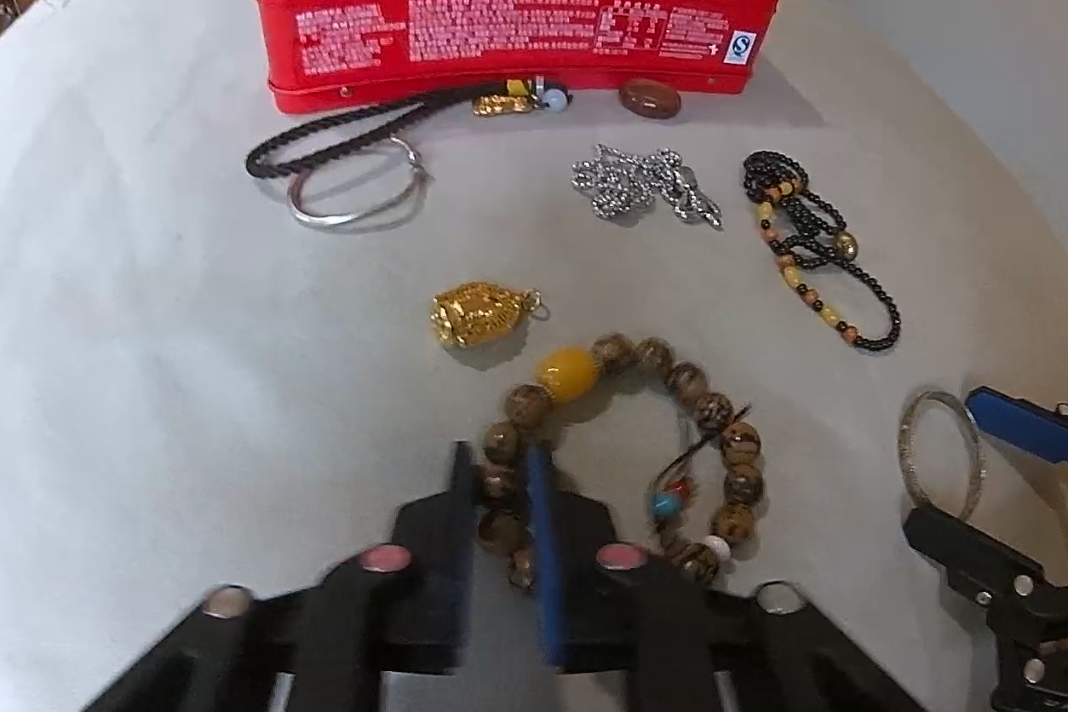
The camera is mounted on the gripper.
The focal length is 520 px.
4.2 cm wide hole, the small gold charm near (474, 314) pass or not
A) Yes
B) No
A) Yes
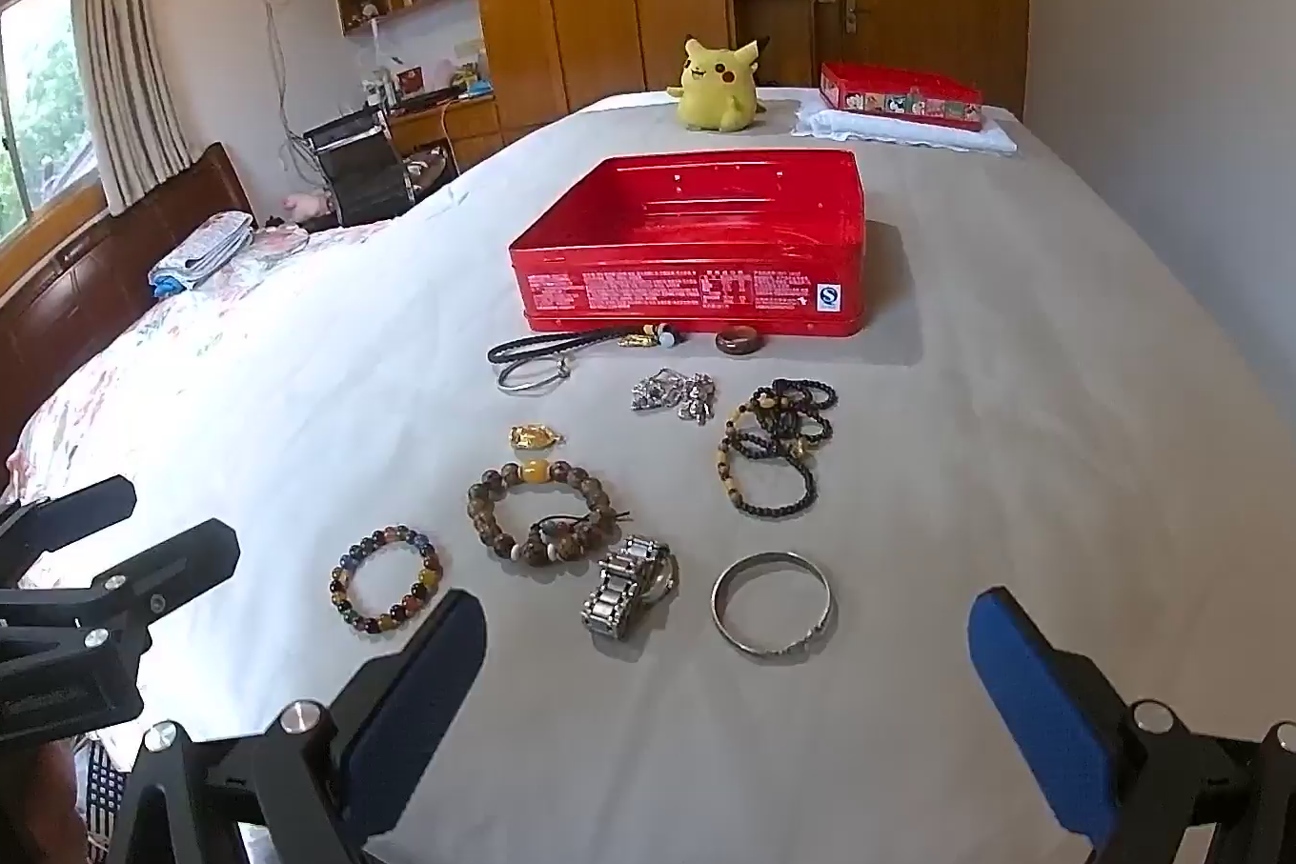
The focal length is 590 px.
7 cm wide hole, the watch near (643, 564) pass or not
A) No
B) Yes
B) Yes
